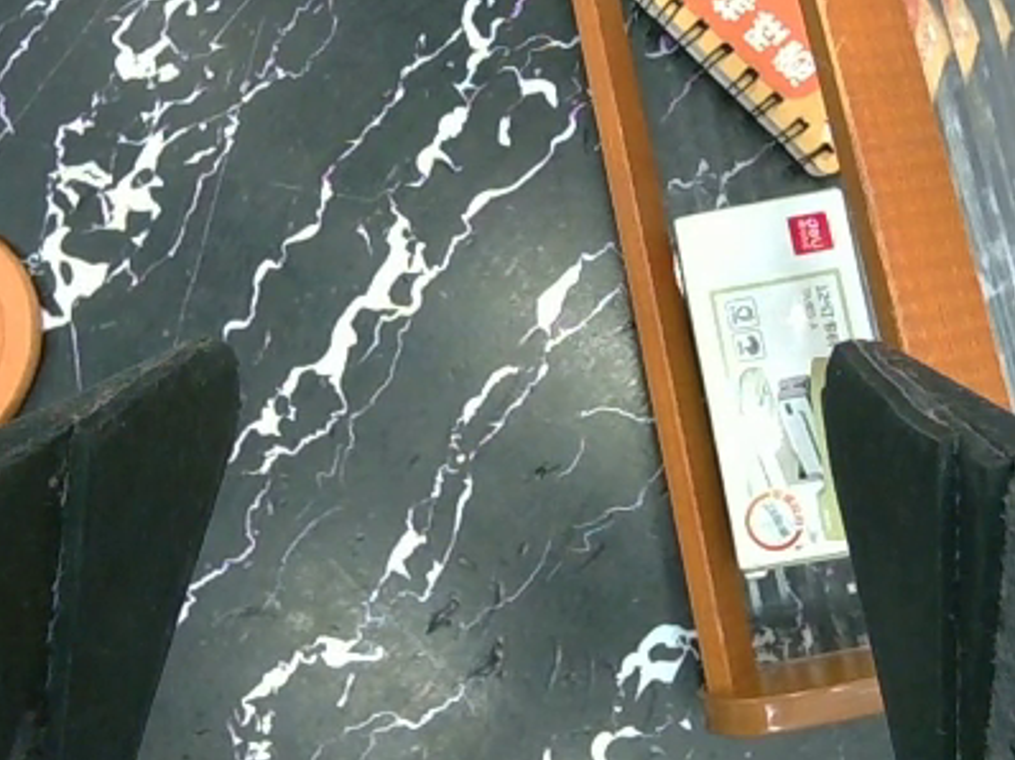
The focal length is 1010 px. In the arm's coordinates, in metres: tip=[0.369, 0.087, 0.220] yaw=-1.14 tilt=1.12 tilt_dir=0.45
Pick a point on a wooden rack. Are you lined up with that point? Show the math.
Wooden rack: pixel (636, 210)
Going straight down, the gripper lands at: (567, 435)
Gap right in the image ≈ 0.024 m
Gap up in the image ≈ 0.071 m
Image right, in the arm's axes = (cos(yaw), sin(yaw)) = (cos(-1.14), sin(-1.14)) = (0.418, -0.909)
Image up, in the arm's axes = (-sin(yaw), cos(yaw)) = (0.909, 0.418)
Move = gap right * image right + gap up * image up = 0.024 * (0.418, -0.909) + 0.071 * (0.909, 0.418) = (0.075, 0.008) m
Target = tip + move = (0.369, 0.087) + (0.075, 0.008) = (0.444, 0.095) m
Distance to move = sqrt(0.075^2 + 0.008^2) = 0.075 m
Lined up (within 0.02 m)? 0.075 >= 0.02, so no
